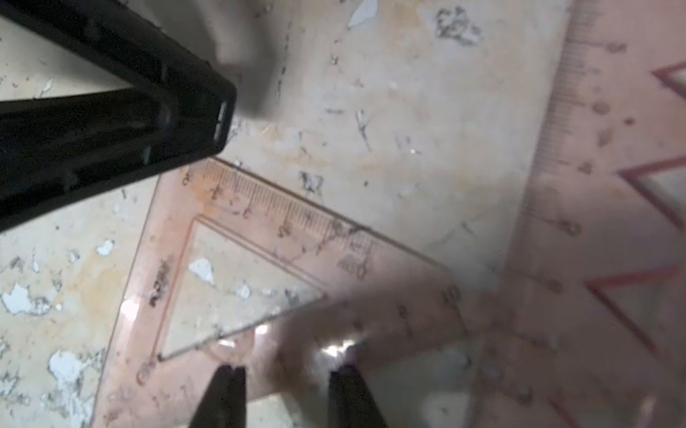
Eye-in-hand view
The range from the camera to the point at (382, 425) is 0.083 m.
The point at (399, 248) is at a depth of 0.101 m.
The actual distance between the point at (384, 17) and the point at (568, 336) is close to 0.067 m.
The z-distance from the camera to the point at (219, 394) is 0.087 m.
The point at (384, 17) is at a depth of 0.096 m.
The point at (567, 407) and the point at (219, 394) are 0.062 m apart.
